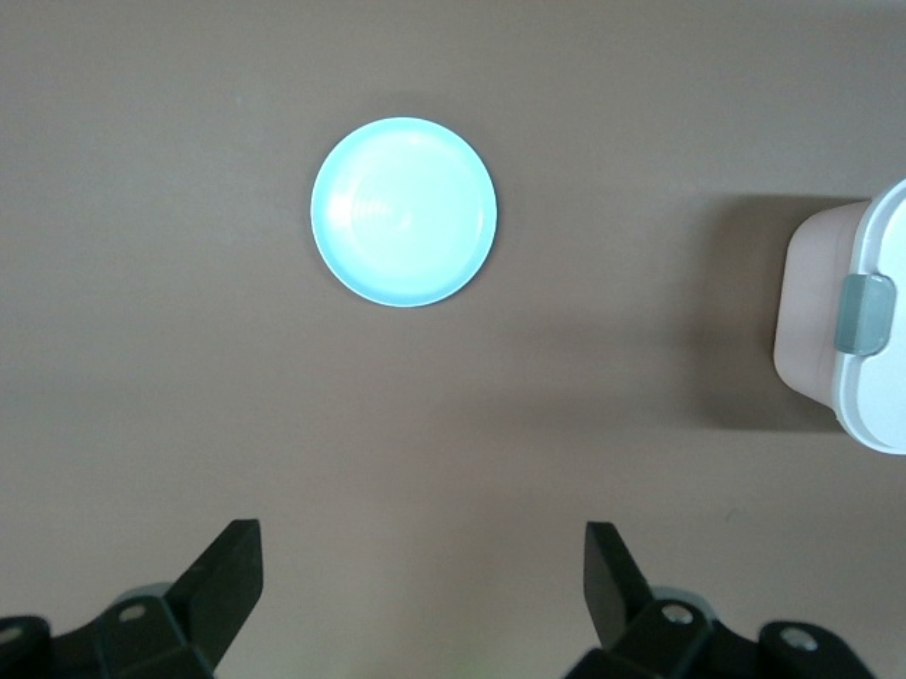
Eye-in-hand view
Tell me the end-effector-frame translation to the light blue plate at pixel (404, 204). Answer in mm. left: 45 millimeters, then up: 171 millimeters, then forward: 411 millimeters
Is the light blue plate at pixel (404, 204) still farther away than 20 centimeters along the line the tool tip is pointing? yes
